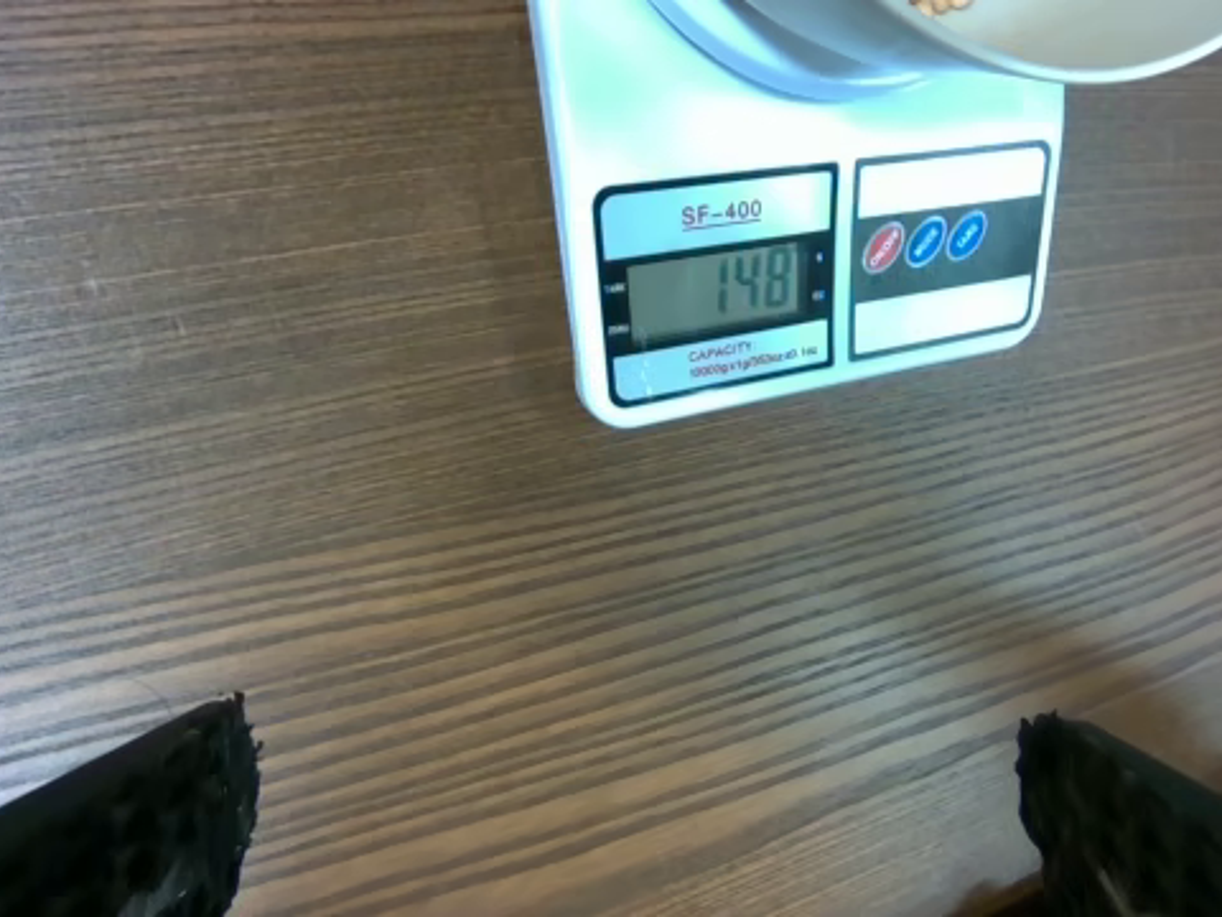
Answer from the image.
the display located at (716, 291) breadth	2 cm
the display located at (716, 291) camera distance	21 cm
